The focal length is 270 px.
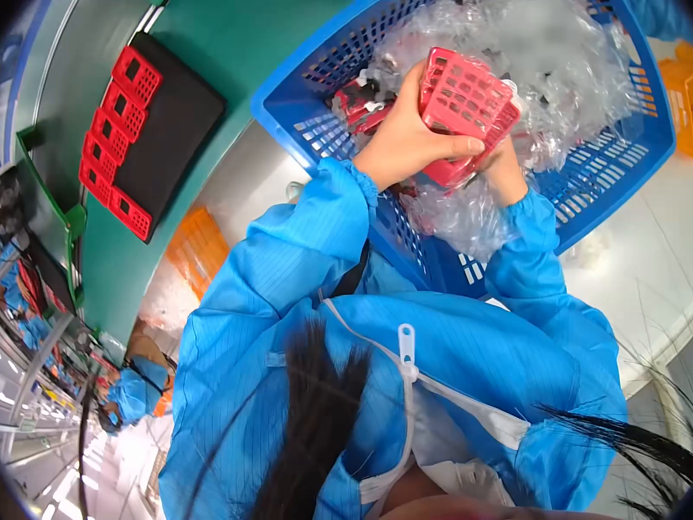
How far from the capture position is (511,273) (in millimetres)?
280

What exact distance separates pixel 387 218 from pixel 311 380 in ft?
1.08

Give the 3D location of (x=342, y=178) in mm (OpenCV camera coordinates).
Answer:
(-4, -71, 227)

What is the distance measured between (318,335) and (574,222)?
458mm

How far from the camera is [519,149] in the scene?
458 mm

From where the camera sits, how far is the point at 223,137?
36.5 centimetres

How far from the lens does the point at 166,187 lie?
0.37 meters

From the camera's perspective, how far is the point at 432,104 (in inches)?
8.04

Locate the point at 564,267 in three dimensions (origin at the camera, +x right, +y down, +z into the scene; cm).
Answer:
(95.6, 3.8, 88.0)

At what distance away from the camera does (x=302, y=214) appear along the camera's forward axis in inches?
8.90

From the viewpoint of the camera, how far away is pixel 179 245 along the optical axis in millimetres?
1063

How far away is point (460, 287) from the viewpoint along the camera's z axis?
18.46 inches

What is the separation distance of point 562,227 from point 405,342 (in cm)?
40.9

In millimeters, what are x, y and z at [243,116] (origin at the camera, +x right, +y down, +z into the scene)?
(-161, -220, 347)

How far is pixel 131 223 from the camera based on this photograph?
0.40 meters
